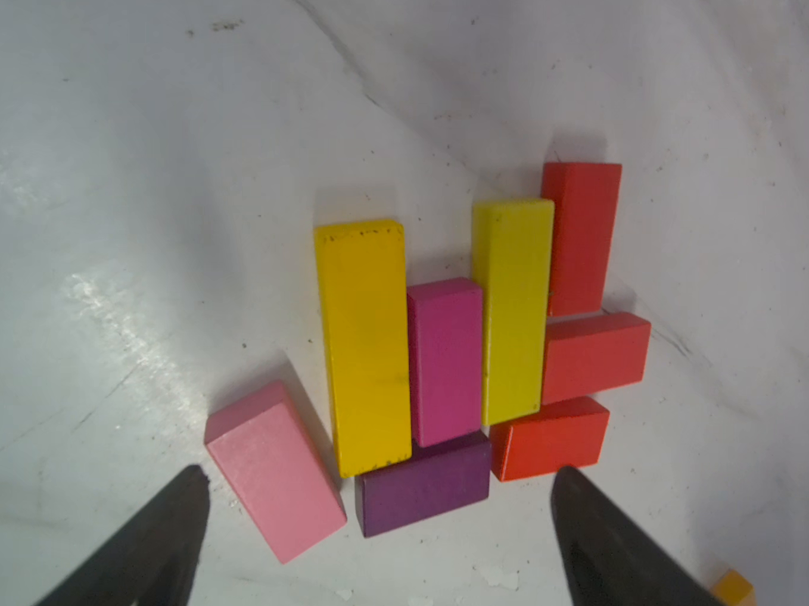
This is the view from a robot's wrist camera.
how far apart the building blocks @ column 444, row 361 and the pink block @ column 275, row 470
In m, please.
0.072
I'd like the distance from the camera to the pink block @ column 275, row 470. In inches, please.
5.6
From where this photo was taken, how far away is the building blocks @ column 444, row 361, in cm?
15.6
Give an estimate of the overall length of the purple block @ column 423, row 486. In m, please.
0.061
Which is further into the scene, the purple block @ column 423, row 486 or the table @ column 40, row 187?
purple block
